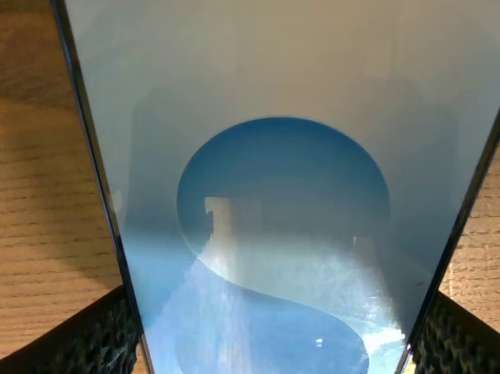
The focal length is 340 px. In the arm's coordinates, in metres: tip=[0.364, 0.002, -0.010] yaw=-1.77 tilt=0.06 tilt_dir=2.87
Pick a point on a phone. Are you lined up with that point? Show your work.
Phone: pixel (295, 115)
Going straight down, the gripper lands at: (277, 305)
Gap right in the picture ≈ 0.003 m
Gap up in the picture ≈ 0.056 m
Picture right, in the arm's axes = (cos(yaw), sin(yaw)) = (cos(-1.77), sin(-1.77)) = (-0.198, -0.980)
Picture up, in the arm's axes = (-sin(yaw), cos(yaw)) = (0.980, -0.198)
Move = gap right × picture right + gap up × picture up = 0.003 × (-0.198, -0.980) + 0.056 × (0.980, -0.198) = (0.054, -0.014) m
New position = tip + move = (0.364, 0.002) + (0.054, -0.014) = (0.418, -0.012) m
Distance to move = √(0.054² + (-0.014)²) = 0.056 m
Lined up (within 0.02 m)? 0.056 ≥ 0.02, so no
